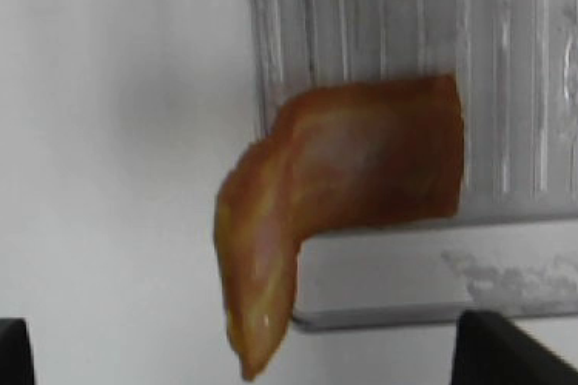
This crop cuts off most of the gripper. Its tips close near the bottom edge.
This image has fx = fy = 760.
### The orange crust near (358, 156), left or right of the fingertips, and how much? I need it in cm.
3.6 cm right.

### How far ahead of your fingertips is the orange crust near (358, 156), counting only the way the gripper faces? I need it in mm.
Around 109 mm.

